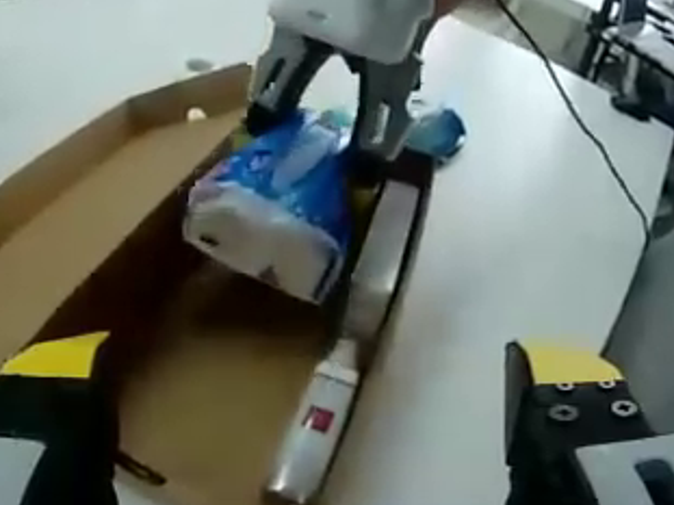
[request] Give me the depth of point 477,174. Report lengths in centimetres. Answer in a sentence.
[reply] Its depth is about 50.7cm.
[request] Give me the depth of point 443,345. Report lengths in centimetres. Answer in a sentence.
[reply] Its depth is about 33.7cm.
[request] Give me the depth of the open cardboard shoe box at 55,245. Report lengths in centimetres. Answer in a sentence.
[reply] Its depth is about 25.6cm.
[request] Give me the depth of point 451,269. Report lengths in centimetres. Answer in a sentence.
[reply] Its depth is about 39.5cm.
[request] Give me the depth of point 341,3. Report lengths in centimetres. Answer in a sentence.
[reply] Its depth is about 19.0cm.
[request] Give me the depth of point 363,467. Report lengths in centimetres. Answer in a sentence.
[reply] Its depth is about 26.3cm.
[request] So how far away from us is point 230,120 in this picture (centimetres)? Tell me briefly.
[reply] Roughly 35.5cm from the viewpoint.
